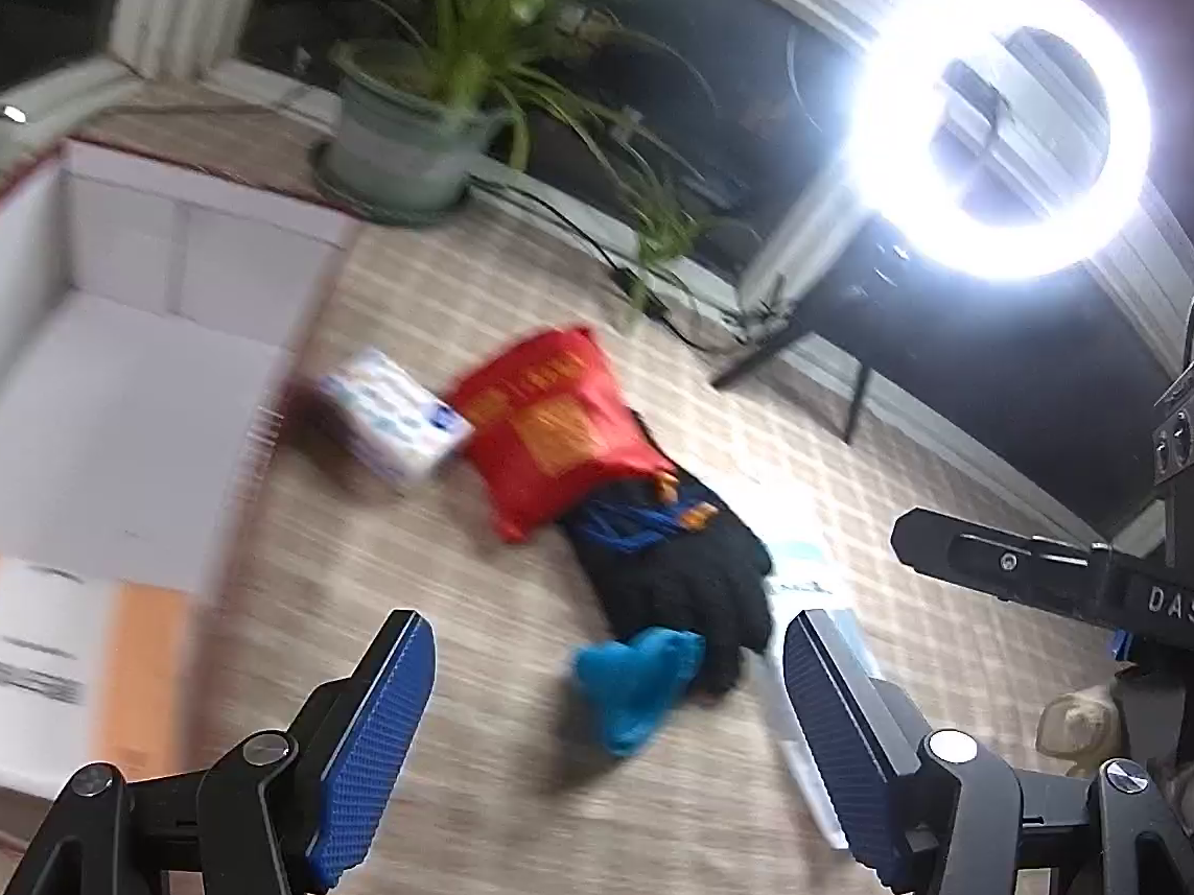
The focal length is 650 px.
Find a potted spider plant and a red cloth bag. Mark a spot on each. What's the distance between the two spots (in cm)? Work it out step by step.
Potted spider plant: pixel (398, 179), depth ≈ 45.3 cm
Red cloth bag: pixel (555, 433), depth ≈ 33.5 cm
Offset across the image ≈ 24.6 cm
Depth offset = 45.3 − 33.5 = 11.8 cm
Distance = √(offset across the image² + depth offset²) = √(24.6² + 11.8²) = 27.3 cm
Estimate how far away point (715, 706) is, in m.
0.332
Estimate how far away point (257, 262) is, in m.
0.300
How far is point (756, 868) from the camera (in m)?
0.271
